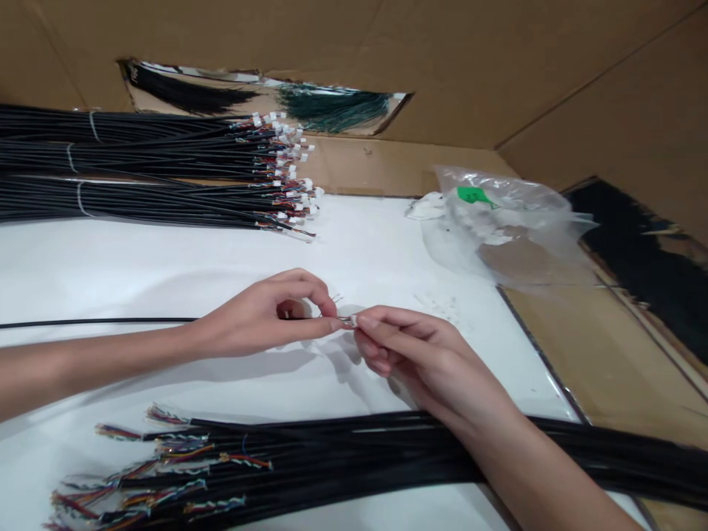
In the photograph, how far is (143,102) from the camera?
0.269m

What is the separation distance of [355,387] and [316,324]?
107mm

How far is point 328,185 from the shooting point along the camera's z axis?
1.174 ft

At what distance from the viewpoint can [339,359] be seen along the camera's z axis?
9.31 inches

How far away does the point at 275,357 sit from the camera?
203mm

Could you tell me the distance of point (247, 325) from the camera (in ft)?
0.499

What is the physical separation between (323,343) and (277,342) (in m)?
0.086

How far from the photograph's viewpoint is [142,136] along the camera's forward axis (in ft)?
0.700

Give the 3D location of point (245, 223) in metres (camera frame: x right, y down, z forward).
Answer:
(-0.115, -0.065, 0.246)

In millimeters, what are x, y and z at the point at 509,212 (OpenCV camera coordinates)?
(195, -98, 456)

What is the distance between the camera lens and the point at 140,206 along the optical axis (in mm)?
176

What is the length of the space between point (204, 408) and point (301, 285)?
15.3 centimetres

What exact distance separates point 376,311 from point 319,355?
77 millimetres

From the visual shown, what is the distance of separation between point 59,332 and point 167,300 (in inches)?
3.68

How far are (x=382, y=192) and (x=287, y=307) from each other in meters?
0.279

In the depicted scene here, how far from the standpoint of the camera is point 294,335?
16.4 cm

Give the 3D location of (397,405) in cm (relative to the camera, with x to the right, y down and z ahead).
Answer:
(3.3, 16.1, 24.3)

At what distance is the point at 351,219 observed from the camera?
1.136ft
